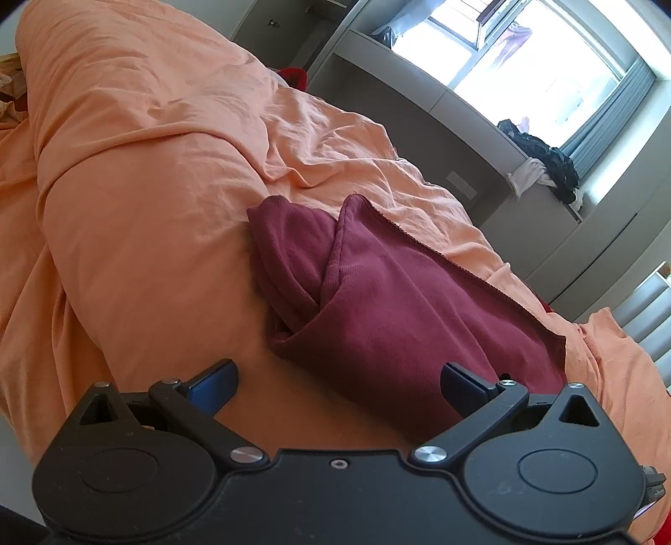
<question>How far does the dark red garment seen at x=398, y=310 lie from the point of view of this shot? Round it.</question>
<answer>18cm</answer>
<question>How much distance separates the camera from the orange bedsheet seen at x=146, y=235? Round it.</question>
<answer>15cm</answer>
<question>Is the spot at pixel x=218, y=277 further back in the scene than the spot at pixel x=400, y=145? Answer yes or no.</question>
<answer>no</answer>
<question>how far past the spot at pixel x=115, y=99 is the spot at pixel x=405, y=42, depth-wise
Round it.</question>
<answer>159cm</answer>
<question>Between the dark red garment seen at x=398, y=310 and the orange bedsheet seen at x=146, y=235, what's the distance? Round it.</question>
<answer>15cm</answer>
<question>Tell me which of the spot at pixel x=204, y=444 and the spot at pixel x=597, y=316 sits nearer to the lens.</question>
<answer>the spot at pixel x=204, y=444</answer>
